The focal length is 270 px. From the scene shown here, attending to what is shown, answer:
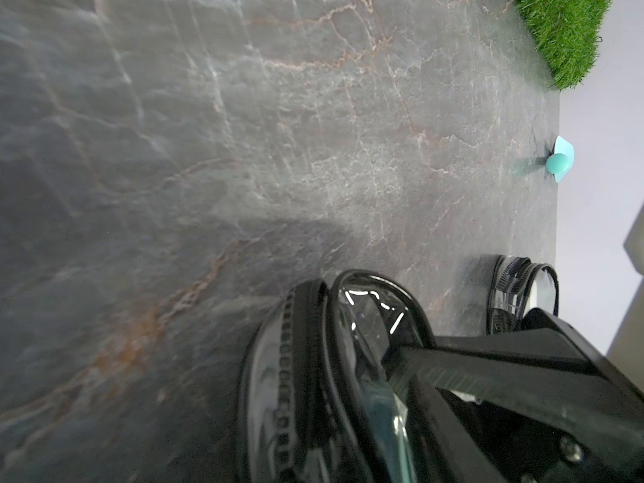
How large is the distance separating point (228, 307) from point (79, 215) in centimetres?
4.2

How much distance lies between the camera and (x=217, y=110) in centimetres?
8.2

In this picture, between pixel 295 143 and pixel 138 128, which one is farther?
pixel 295 143

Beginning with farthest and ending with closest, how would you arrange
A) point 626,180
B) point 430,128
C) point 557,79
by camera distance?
point 626,180 > point 557,79 > point 430,128

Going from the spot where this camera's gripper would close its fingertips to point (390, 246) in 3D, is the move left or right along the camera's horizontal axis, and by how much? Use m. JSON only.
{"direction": "right", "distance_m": 0.029}

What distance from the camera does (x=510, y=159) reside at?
27.5cm

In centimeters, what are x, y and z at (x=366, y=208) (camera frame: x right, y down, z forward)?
(2.2, -1.5, 12.8)

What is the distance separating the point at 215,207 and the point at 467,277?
7.99 inches

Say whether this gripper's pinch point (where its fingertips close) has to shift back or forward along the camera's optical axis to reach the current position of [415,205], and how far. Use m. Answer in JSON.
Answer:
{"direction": "forward", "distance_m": 0.061}

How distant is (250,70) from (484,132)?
215mm

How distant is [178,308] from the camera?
0.258ft

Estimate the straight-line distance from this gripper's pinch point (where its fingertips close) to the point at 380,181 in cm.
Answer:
8.9

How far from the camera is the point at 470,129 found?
0.667 feet

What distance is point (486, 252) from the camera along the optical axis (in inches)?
9.46

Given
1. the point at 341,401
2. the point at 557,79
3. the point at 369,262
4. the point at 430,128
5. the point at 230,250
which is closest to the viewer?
the point at 341,401

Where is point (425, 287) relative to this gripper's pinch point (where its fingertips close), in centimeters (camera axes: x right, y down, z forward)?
(5.8, -2.2, 7.3)

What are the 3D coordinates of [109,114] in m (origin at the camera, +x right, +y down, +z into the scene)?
(-0.049, -0.028, 0.067)

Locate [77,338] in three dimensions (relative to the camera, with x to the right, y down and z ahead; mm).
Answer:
(-55, 20, 66)

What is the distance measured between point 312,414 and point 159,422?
4.4 cm

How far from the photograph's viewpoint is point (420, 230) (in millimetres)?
161

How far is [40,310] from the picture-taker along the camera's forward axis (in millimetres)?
62

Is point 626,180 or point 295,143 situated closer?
point 295,143

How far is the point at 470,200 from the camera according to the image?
0.21 meters

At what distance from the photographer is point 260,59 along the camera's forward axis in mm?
90

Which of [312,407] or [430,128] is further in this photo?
[430,128]

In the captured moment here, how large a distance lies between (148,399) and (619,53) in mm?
769
